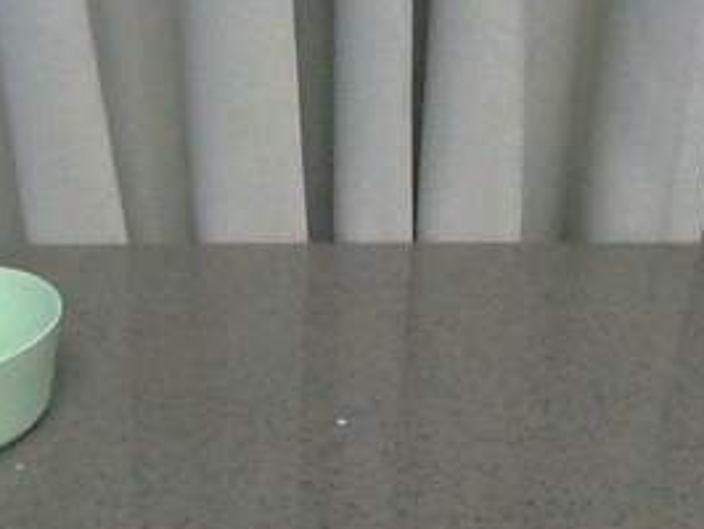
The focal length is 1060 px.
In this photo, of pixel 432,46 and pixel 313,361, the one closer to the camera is pixel 313,361.
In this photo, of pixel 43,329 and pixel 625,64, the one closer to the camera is pixel 43,329.
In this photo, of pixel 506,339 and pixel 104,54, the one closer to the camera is pixel 506,339.
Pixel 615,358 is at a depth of fifty-one centimetres.
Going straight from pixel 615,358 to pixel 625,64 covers twenty centimetres.
